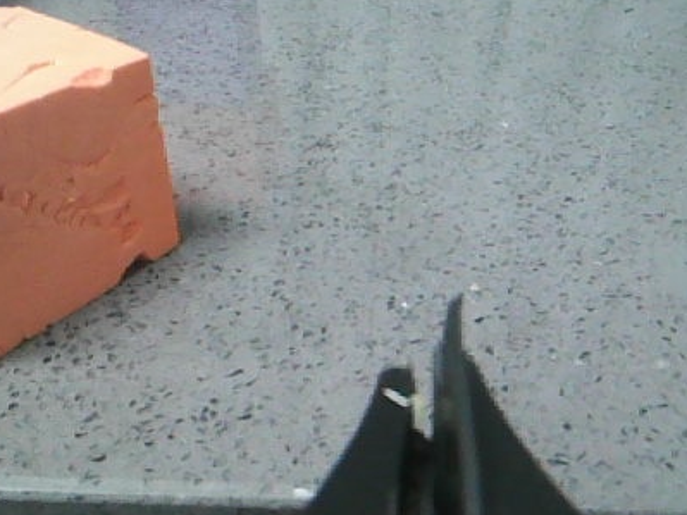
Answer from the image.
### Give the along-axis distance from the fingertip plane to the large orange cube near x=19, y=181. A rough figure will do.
8 cm

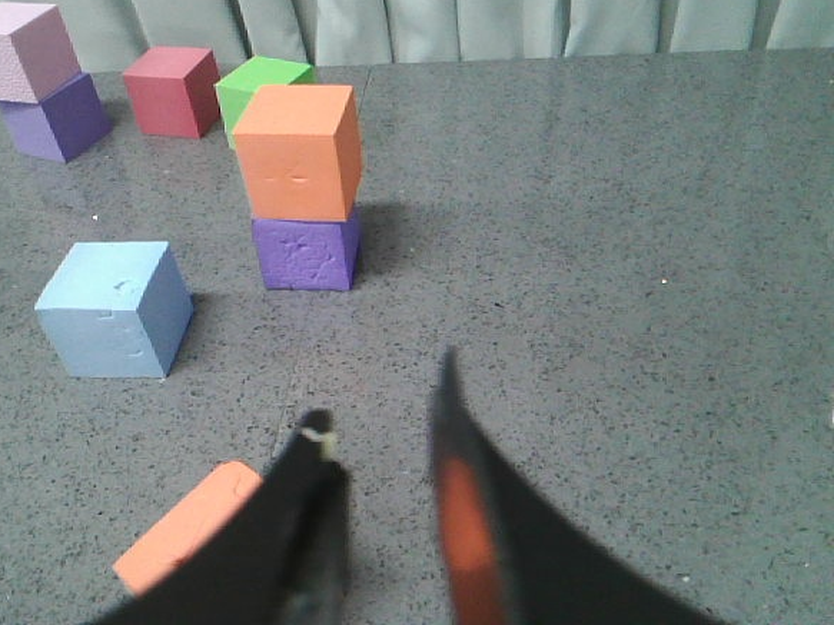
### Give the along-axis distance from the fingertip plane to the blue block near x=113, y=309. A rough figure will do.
26 cm

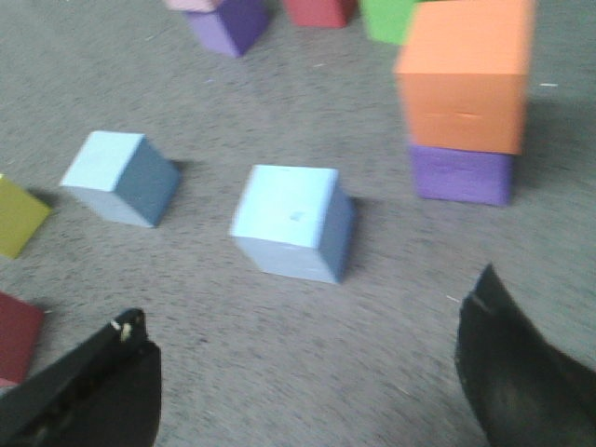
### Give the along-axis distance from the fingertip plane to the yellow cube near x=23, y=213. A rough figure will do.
31 cm

